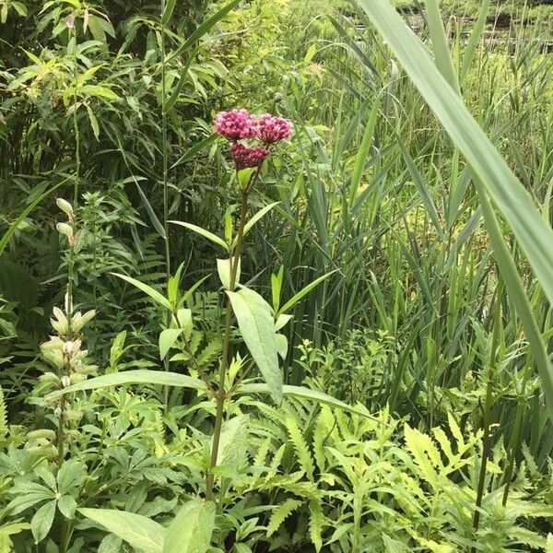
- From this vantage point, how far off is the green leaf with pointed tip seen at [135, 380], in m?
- 0.926 m.
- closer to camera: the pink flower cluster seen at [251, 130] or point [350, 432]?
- The pink flower cluster seen at [251, 130].
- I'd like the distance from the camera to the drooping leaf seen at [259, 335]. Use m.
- 0.879 m.
